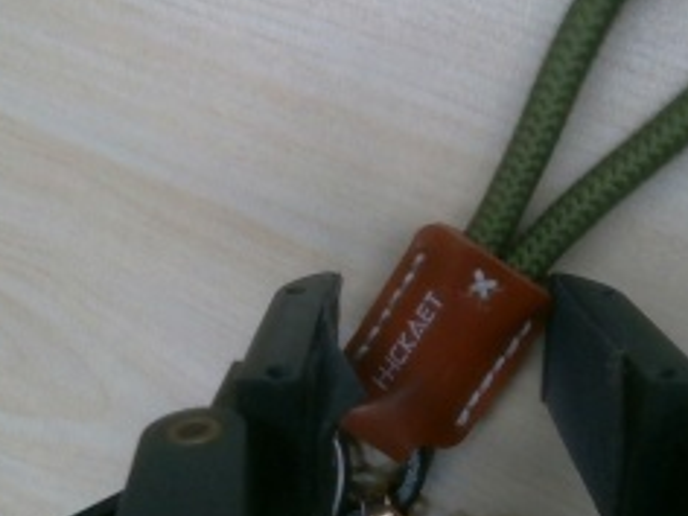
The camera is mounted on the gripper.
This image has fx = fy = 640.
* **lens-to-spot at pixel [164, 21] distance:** 12 centimetres.
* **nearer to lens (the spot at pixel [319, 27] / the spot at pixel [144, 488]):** The spot at pixel [144, 488].
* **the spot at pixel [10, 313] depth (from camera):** 14 centimetres.
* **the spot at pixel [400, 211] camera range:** 11 centimetres.
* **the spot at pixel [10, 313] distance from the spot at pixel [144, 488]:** 9 centimetres.
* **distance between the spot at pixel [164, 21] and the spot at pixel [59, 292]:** 6 centimetres.
